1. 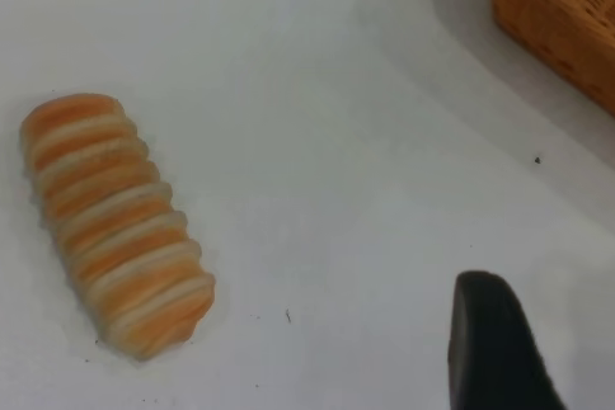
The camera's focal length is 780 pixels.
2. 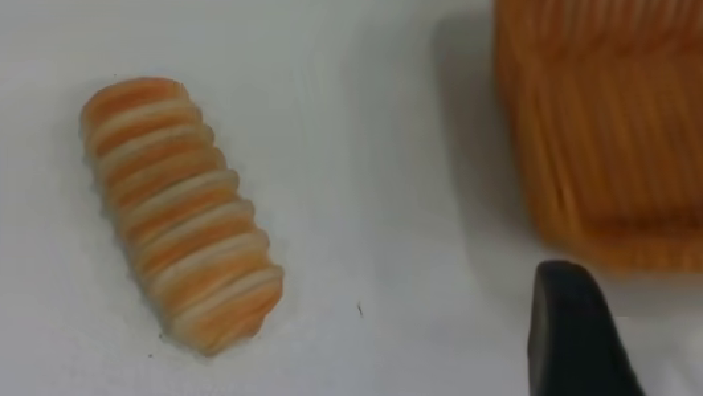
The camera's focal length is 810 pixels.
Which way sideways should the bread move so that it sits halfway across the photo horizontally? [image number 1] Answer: Right
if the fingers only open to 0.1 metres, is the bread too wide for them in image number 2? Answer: No
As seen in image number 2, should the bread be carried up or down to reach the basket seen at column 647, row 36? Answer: Up
